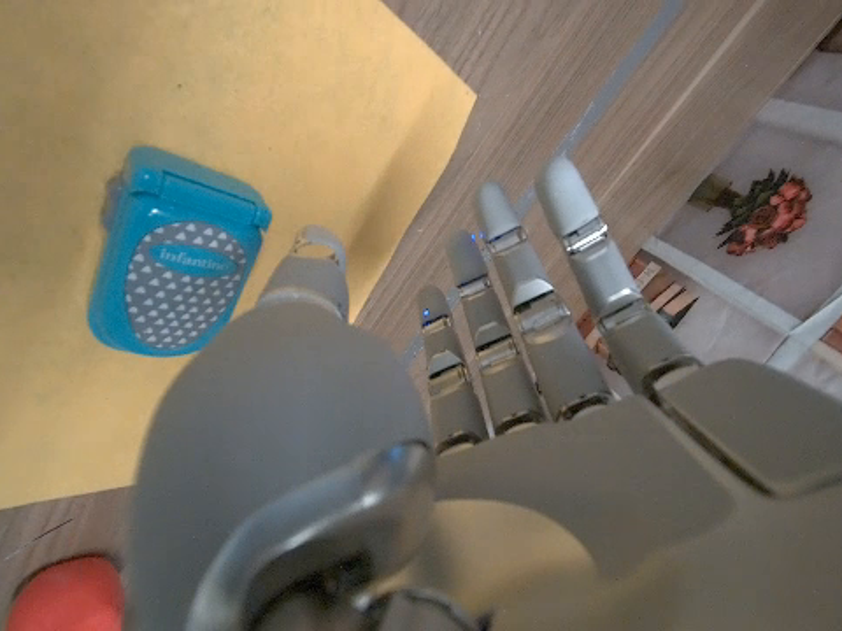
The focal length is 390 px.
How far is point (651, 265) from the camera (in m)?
0.49
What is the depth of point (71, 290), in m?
0.17
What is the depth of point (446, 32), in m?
0.19
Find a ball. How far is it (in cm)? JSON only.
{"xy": [62, 603], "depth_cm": 24.0}
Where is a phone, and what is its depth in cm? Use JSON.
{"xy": [174, 272], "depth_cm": 15.8}
